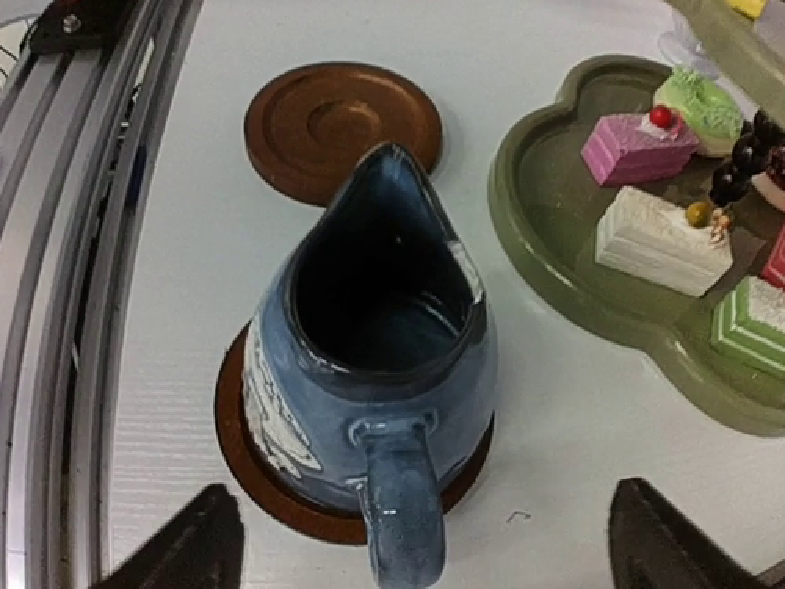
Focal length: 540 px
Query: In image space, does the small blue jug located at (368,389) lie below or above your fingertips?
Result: above
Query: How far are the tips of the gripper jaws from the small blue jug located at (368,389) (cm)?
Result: 3.5
